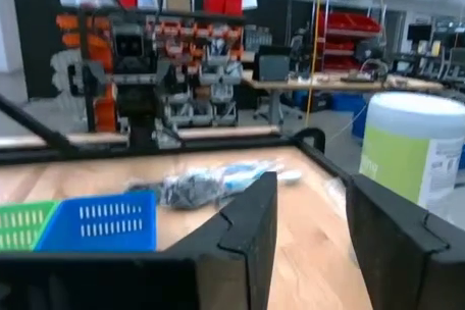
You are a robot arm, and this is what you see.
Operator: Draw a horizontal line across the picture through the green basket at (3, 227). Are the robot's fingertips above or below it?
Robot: above
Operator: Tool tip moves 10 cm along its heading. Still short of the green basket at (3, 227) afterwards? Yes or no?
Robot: yes
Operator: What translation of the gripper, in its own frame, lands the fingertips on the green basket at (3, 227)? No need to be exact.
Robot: 34 cm to the left / 19 cm down / 23 cm forward
